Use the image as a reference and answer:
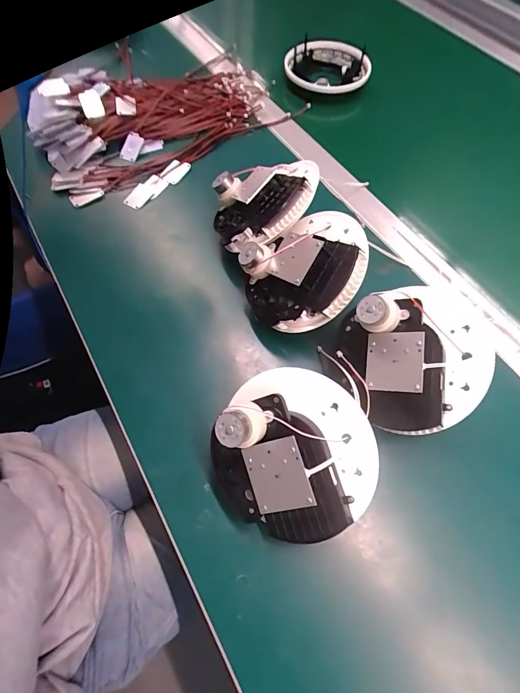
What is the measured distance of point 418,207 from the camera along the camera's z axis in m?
1.11

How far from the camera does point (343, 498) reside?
25.6 cm

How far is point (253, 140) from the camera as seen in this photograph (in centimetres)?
51.7

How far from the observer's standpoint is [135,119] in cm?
50.4

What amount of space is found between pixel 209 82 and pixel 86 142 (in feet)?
0.63

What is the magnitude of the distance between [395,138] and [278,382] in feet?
2.46

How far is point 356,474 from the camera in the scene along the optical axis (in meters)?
0.25

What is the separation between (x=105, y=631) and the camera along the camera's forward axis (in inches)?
14.40

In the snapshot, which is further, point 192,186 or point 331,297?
point 192,186

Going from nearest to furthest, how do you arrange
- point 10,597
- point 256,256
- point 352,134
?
point 10,597 → point 256,256 → point 352,134

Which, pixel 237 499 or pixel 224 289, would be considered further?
pixel 224 289

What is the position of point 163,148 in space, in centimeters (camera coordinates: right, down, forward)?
(-13.5, -27.5, 50.5)

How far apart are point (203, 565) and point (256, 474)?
9.3 centimetres

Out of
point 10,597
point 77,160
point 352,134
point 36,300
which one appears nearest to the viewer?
point 10,597

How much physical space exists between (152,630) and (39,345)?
2.880ft

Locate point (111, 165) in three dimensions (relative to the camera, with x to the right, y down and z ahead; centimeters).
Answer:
(-19.8, -24.1, 48.5)

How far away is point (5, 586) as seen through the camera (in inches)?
9.75

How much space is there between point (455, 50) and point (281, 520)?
766 millimetres

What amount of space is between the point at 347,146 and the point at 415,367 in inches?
24.97

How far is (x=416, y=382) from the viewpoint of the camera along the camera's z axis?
27.6 cm

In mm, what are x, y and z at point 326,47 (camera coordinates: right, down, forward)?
(111, -499, 608)

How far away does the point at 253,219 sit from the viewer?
0.36 meters
